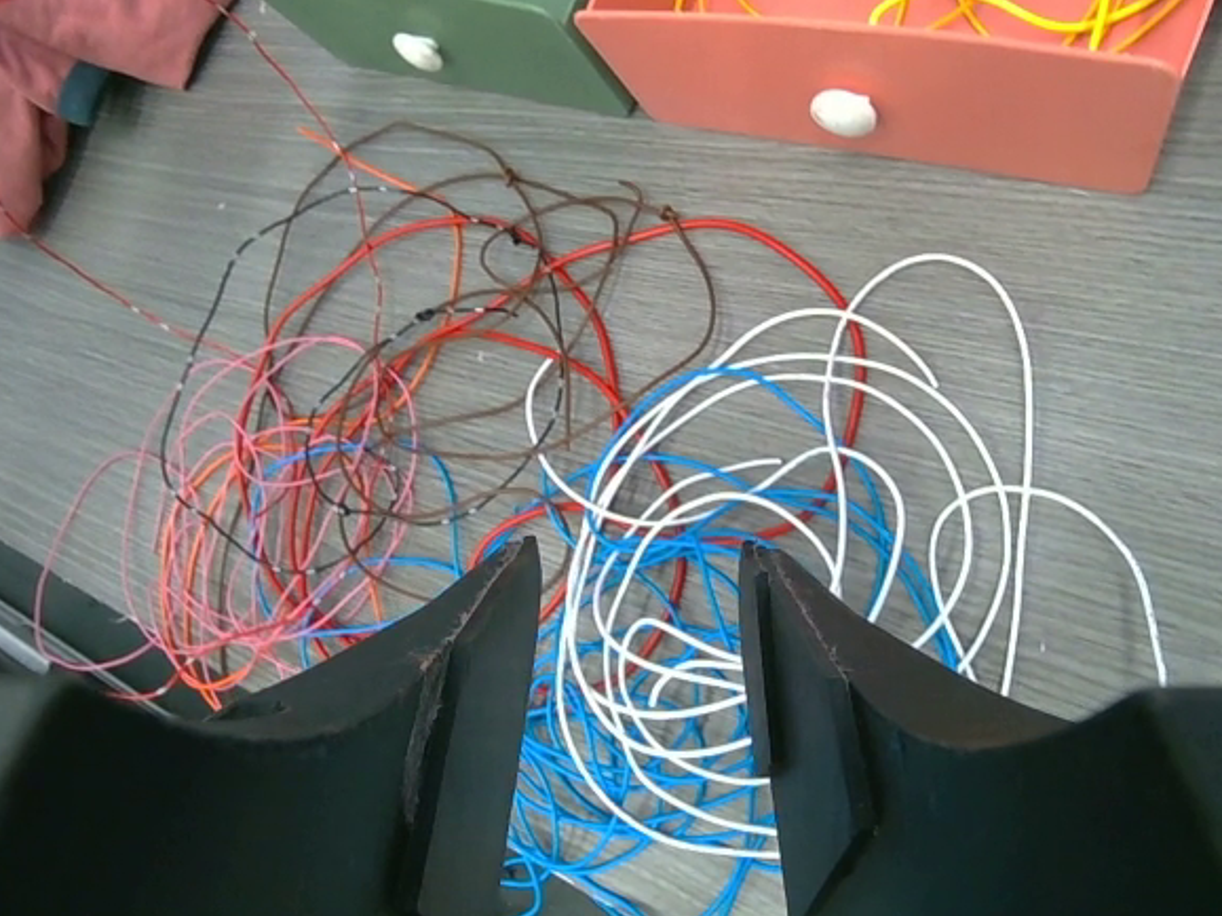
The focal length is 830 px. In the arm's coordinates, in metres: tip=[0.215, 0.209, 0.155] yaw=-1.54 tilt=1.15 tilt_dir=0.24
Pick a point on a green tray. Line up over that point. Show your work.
Green tray: at (494, 15)
Where the gripper would land: (827, 612)
Gap right in the image ≈ -0.096 m
Gap up in the image ≈ 0.212 m
Image right, in the arm's axes = (cos(yaw), sin(yaw)) = (cos(-1.54), sin(-1.54)) = (0.031, -1.000)
Image up, in the arm's axes = (-sin(yaw), cos(yaw)) = (1.000, 0.031)
Move = gap right × image right + gap up × image up = -0.096 × (0.031, -1.000) + 0.212 × (1.000, 0.031) = (0.209, 0.103) m
Target = tip + move = (0.215, 0.209) + (0.209, 0.103) = (0.424, 0.312) m
Length of the move = √(0.209² + 0.103²) = 0.233 m
Lined up before the move (within 0.02 m)? 0.233 ≥ 0.02, so no
